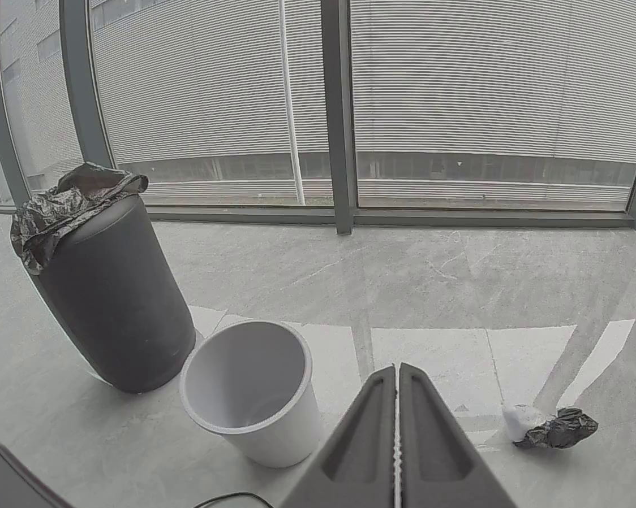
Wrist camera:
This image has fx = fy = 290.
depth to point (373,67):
101.2 centimetres.
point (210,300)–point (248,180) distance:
71.2 centimetres.
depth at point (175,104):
134.8 centimetres.
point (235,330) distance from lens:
57.3 centimetres.
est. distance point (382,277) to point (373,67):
83.3 centimetres.
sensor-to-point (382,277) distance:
96.9 centimetres.
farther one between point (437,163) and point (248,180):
Point (248,180).
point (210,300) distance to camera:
101.8 centimetres.
